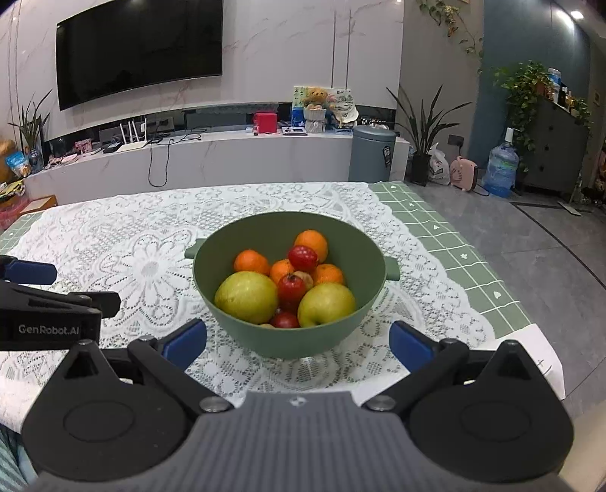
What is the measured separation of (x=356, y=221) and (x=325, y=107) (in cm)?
145.2

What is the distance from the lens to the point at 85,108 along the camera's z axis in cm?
137.4

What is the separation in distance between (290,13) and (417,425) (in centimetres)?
199.8

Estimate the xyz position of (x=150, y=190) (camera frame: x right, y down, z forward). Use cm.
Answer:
(-93.6, -40.7, 159.6)

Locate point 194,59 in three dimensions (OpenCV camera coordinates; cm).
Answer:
(-62.0, -117.1, 132.1)

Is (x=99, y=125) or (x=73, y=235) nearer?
(x=73, y=235)

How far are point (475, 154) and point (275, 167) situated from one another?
175.9 cm

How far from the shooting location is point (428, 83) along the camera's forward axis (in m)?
1.66

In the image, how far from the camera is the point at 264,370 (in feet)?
0.88

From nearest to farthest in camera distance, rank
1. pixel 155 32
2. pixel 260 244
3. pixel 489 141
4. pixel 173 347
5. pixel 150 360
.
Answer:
pixel 150 360 < pixel 173 347 < pixel 260 244 < pixel 155 32 < pixel 489 141

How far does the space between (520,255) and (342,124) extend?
135.6 centimetres

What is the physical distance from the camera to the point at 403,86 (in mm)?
1667

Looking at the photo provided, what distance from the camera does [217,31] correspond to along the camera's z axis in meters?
1.24

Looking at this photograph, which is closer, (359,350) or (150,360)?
(150,360)

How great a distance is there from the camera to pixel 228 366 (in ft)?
0.88

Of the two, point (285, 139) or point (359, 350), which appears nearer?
point (359, 350)

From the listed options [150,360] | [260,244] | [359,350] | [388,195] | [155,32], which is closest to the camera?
[150,360]

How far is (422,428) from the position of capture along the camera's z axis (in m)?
0.05

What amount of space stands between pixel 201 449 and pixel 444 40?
242.8cm

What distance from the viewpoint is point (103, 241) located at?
0.45 meters

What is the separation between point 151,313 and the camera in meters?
0.32

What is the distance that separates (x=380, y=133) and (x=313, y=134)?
1.429 ft

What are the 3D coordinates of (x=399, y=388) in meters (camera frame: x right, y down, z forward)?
(0.026, 0.034, 0.063)
